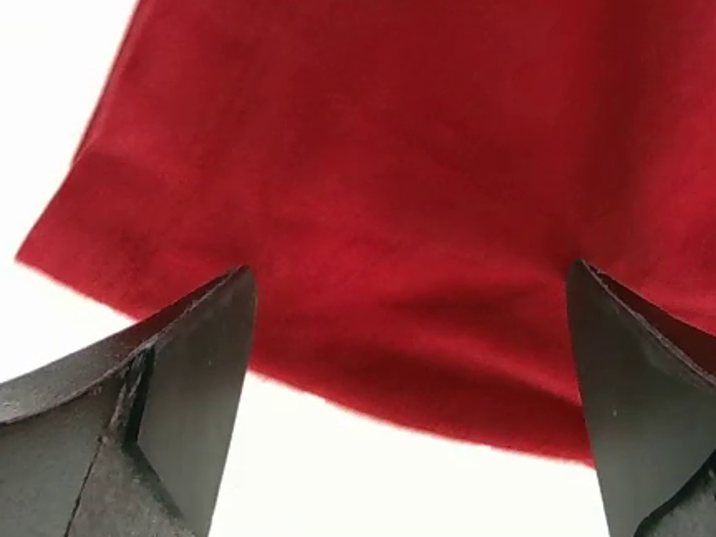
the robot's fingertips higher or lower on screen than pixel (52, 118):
lower
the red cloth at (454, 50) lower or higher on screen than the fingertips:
higher
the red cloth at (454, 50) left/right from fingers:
1.0cm right
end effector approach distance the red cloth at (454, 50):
3.0cm
